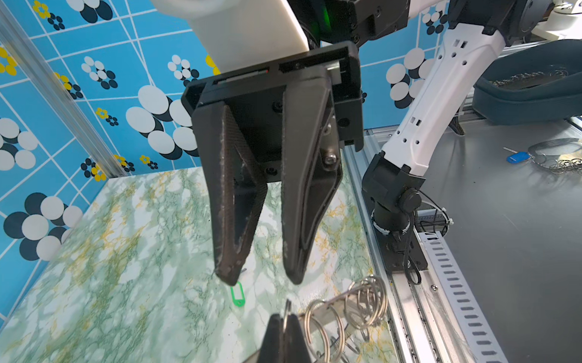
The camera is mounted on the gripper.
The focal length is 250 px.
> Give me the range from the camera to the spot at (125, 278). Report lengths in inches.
19.5 in.
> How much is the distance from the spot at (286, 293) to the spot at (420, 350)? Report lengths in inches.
8.3 in.
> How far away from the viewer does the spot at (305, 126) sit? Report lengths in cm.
11.4 cm.
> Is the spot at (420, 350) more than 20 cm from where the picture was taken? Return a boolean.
True
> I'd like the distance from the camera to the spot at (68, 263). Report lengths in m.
0.533 m.
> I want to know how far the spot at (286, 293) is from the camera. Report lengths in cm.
44.2 cm.
